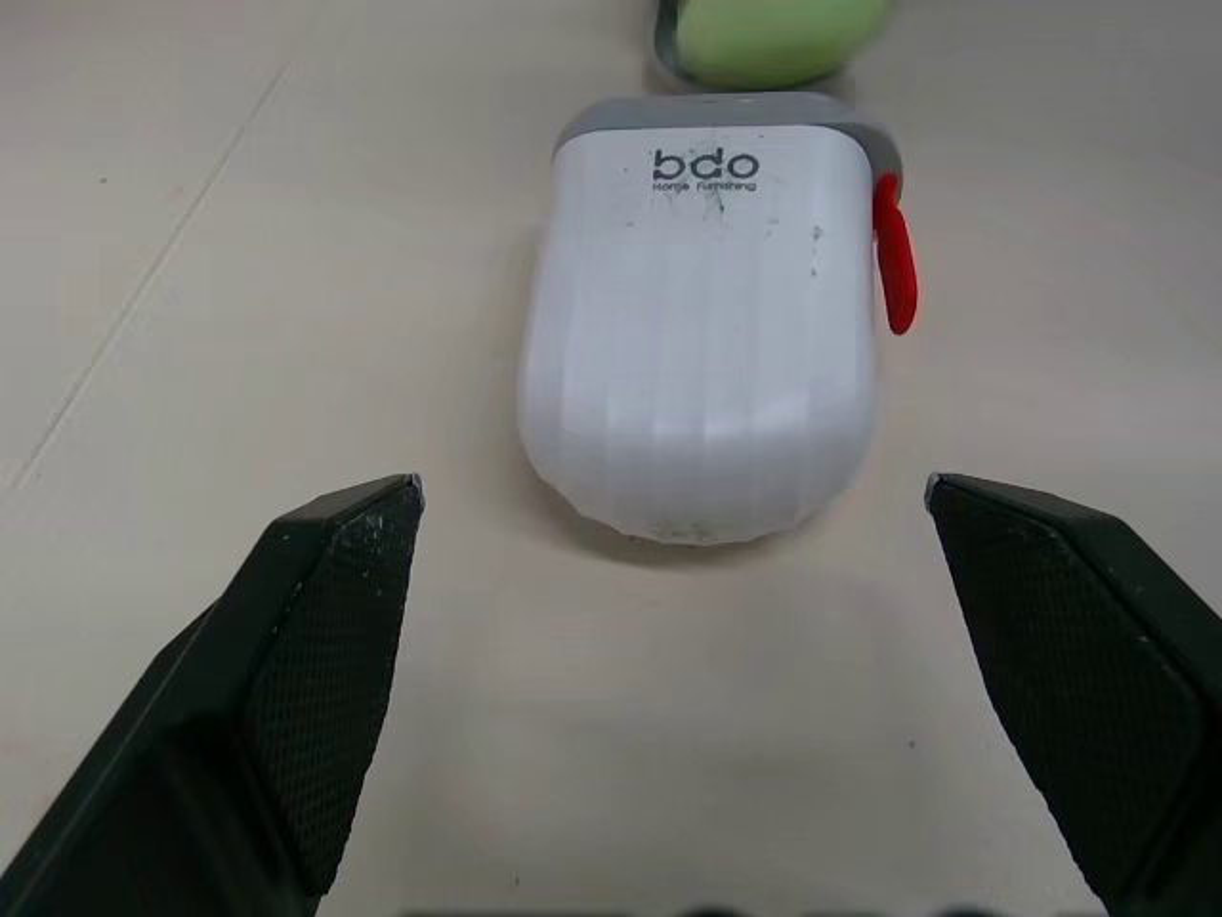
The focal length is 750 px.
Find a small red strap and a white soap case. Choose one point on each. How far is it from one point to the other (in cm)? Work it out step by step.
Small red strap: at (898, 266), depth ≈ 14.3 cm
White soap case: at (697, 386), depth ≈ 12.1 cm
Offset in the image plane ≈ 4.8 cm
Depth offset = 14.3 − 12.1 = 2.2 cm
Straight-line distance = √(offset in the image plane² + depth offset²) = √(4.8² + 2.2²) = 5.3 cm
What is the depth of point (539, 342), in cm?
13.1
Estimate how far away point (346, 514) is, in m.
0.078
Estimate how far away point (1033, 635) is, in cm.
7.8
